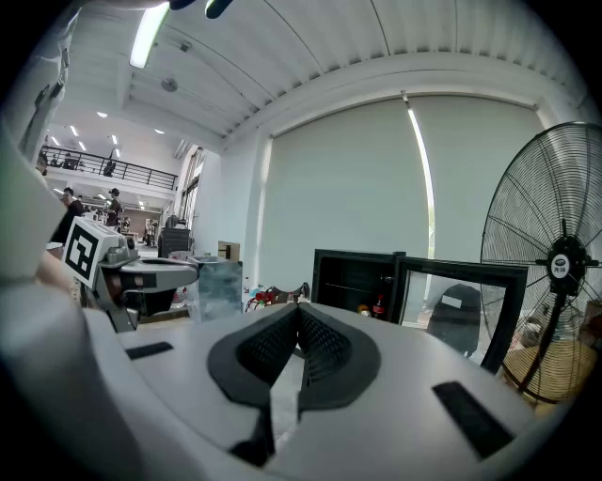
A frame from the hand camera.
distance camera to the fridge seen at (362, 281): 780 mm.
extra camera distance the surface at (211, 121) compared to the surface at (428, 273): 1484 mm.
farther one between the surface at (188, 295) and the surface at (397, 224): The surface at (188, 295).
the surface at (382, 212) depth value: 1048 mm.
